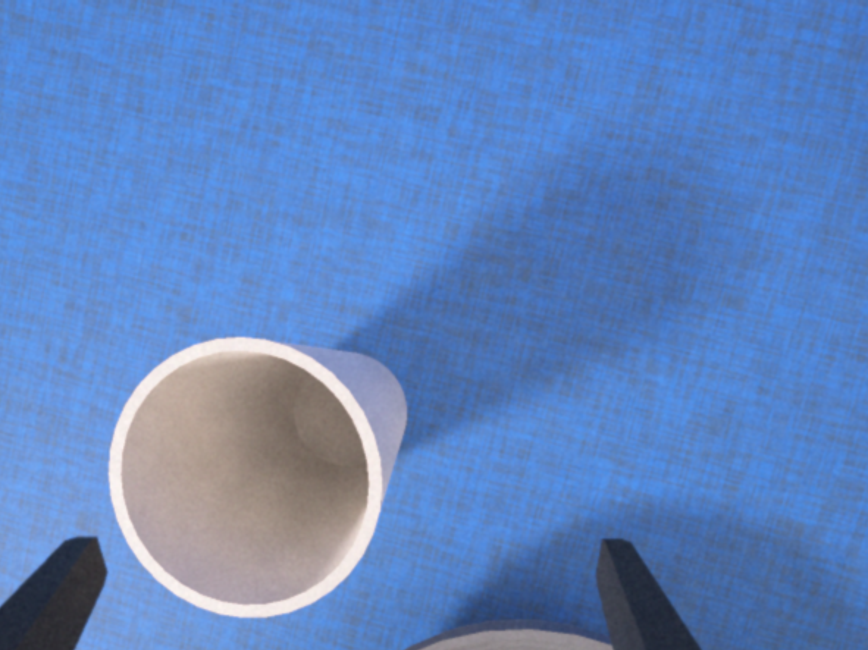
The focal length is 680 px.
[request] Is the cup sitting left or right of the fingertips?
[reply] left
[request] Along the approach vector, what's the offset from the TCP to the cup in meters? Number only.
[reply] 0.105
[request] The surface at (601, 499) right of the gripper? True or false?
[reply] true
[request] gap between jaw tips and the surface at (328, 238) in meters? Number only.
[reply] 0.180
